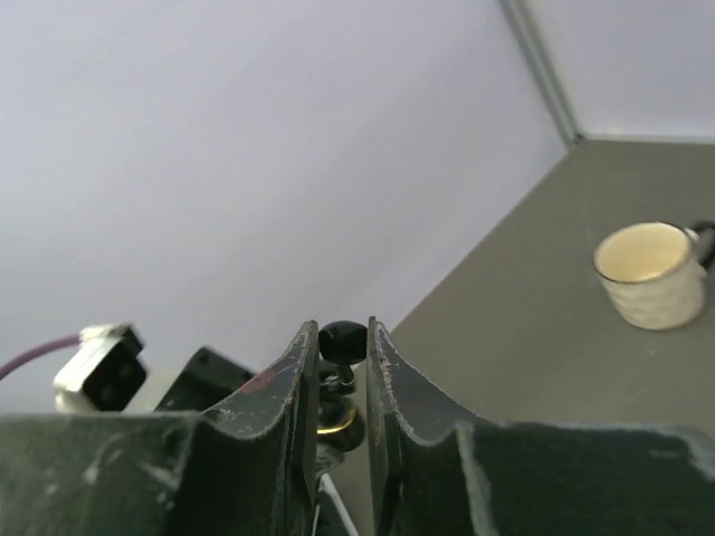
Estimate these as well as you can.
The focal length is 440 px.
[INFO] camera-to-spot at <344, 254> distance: 73.7 centimetres
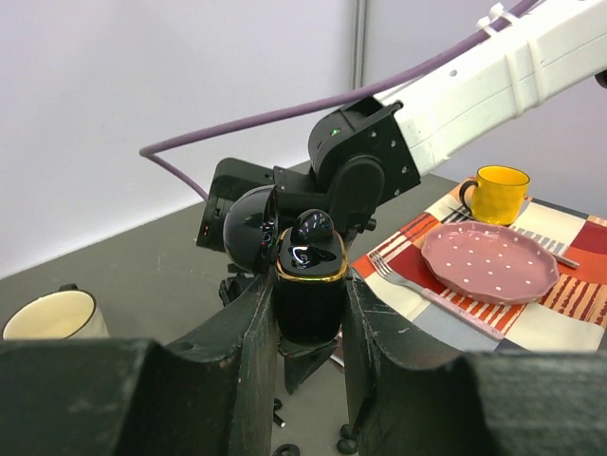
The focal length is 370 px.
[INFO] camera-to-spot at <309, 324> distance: 12.2 centimetres
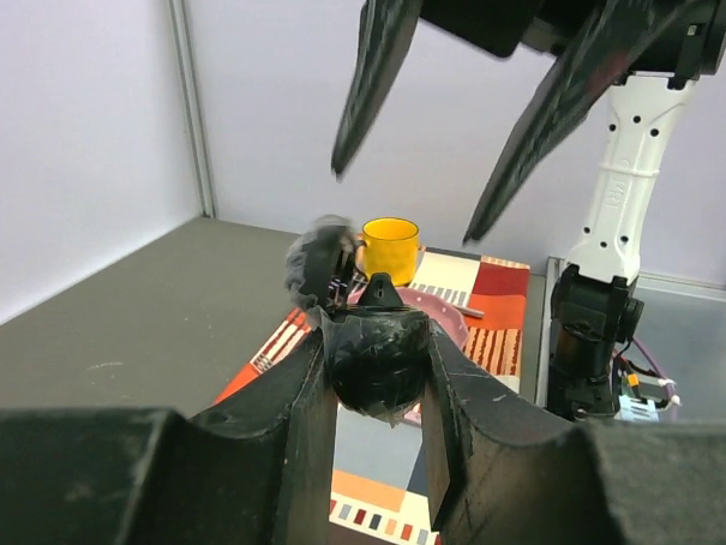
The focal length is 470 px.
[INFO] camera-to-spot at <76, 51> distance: 72.1 centimetres
